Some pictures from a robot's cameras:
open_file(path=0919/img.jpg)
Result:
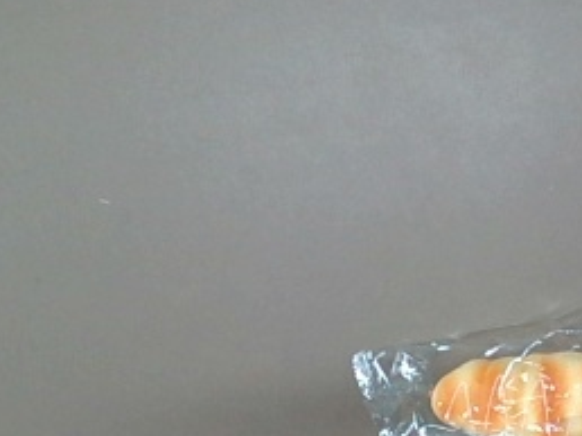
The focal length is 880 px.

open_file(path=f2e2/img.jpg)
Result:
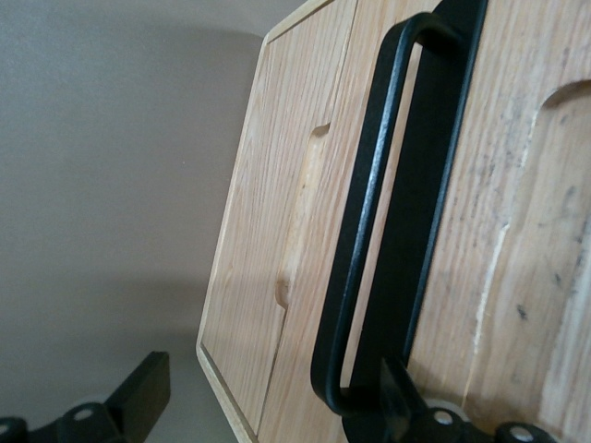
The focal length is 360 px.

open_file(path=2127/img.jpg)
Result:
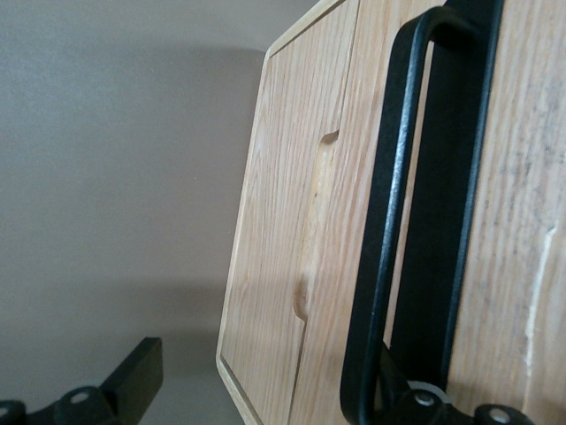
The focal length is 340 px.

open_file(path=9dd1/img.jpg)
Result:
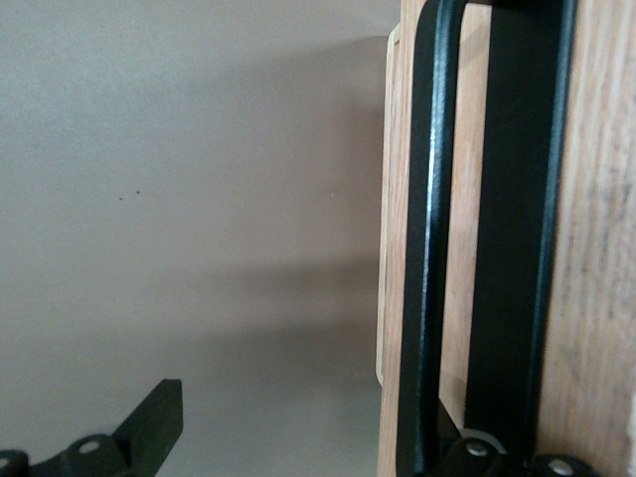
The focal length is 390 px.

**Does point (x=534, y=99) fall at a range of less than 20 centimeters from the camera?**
Yes.

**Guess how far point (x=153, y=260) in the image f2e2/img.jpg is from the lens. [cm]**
About 34.1 centimeters.

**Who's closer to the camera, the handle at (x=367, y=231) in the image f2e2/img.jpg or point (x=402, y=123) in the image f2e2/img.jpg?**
The handle at (x=367, y=231) in the image f2e2/img.jpg.

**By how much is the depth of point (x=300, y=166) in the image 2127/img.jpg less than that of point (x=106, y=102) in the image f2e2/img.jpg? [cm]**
5.0 centimeters.

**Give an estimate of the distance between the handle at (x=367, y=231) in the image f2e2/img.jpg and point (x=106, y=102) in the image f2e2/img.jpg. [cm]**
About 27.3 centimeters.

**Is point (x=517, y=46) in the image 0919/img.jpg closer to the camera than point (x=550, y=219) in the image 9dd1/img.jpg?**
No.

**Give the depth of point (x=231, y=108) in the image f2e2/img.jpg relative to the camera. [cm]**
About 35.4 centimeters.

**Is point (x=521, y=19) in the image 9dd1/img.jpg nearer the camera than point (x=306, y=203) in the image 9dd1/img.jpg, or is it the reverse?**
Point (x=521, y=19) in the image 9dd1/img.jpg.

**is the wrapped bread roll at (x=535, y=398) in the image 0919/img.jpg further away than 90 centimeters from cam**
No.

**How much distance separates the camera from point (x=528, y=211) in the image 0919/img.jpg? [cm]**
About 53.3 centimeters.

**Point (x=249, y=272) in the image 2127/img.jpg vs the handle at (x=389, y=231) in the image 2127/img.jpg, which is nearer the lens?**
The handle at (x=389, y=231) in the image 2127/img.jpg.

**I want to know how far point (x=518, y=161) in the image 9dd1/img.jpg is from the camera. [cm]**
About 10.9 centimeters.

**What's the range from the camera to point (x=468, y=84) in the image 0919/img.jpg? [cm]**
About 54.0 centimeters.

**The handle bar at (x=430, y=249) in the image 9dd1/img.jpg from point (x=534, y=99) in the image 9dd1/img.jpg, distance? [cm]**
About 5.0 centimeters.

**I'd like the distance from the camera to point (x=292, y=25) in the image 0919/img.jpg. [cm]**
About 55.9 centimeters.

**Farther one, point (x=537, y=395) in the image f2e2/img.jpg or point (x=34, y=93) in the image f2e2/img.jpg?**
Point (x=34, y=93) in the image f2e2/img.jpg.

